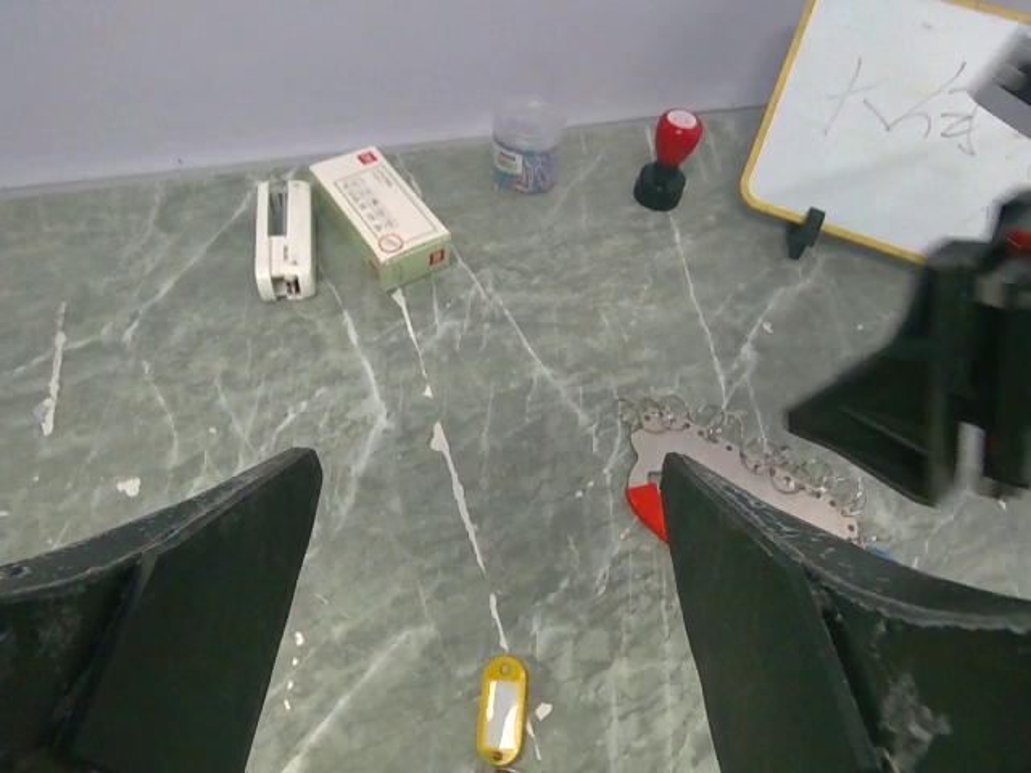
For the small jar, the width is 2.1 inches.
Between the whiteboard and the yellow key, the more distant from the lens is the whiteboard.
